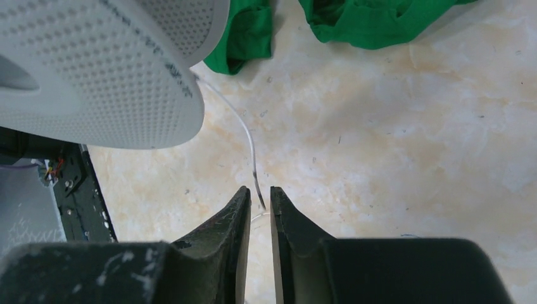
distance camera the green cloth at pixel (243, 45)
I need it in cm. Leave out the unit. 30.8
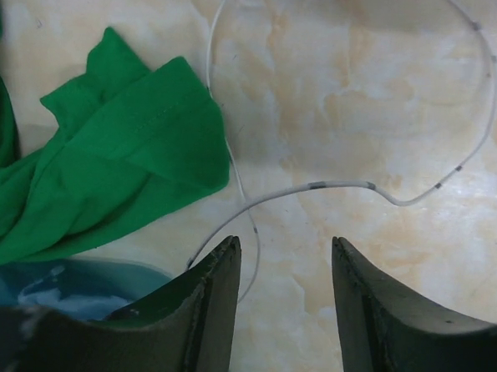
distance camera the green cloth at pixel (131, 160)
I need it in cm. Leave out the unit. 15.5
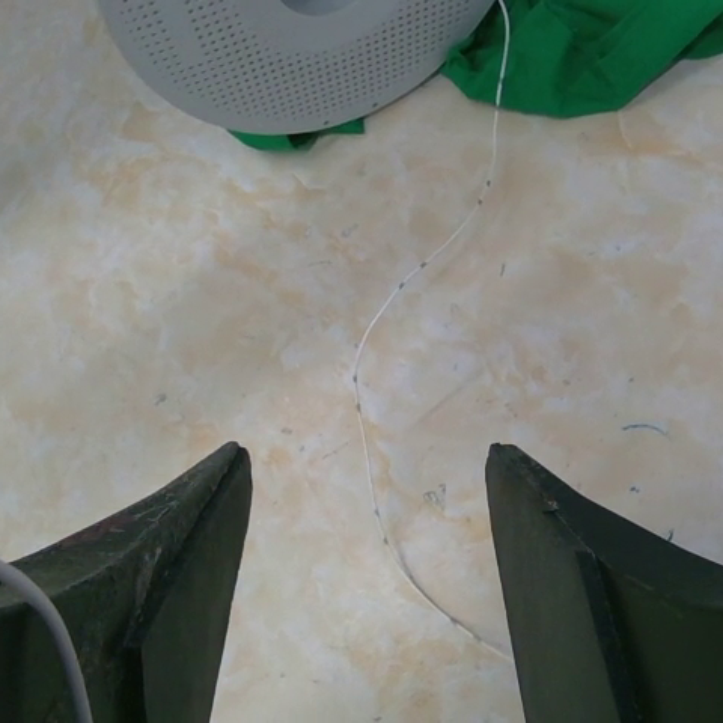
distance camera the green cloth at pixel (594, 48)
I need it in cm. Leave out the unit. 31.7
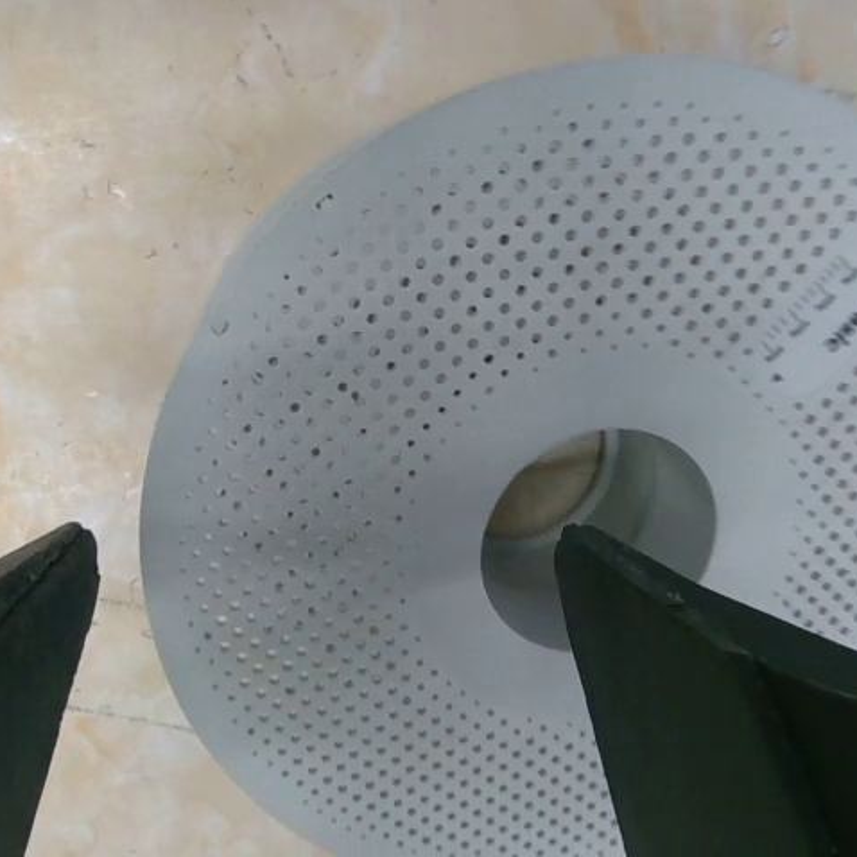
distance camera the pale perforated spool at pixel (639, 246)
I need it in cm. Leave out the unit. 15.0
